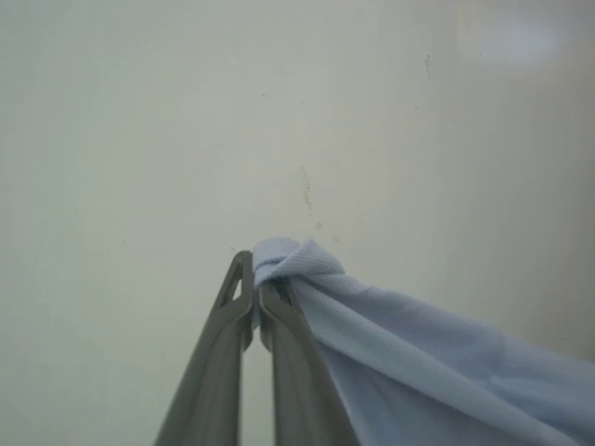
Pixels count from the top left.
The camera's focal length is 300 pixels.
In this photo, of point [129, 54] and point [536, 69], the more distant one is point [536, 69].
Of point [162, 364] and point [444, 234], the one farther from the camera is point [444, 234].
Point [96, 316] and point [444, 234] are 73.4 cm apart.
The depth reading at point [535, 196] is 80.0 cm.
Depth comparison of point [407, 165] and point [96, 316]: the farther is point [407, 165].
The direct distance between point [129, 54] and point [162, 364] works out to 55.9 cm.
